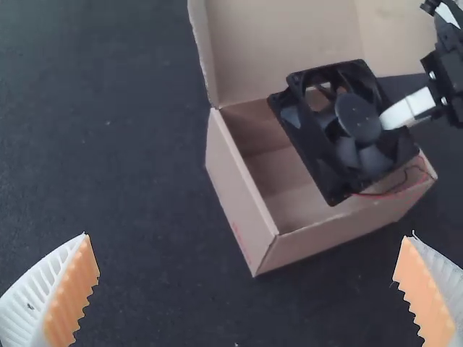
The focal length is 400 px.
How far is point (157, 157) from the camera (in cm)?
40.1
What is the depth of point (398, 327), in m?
0.34
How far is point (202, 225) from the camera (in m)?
0.37
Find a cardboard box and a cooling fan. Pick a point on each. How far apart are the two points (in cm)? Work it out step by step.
Cardboard box: at (253, 43), depth ≈ 32.5 cm
Cooling fan: at (340, 139), depth ≈ 27.1 cm
Gap in the image plane ≈ 10.7 cm
Depth gap = 32.5 - 27.1 = 5.4 cm
Total distance = sqrt(gap in the image plane^2 + depth gap^2) = sqrt(10.7^2 + 5.4^2) = 12.0 cm
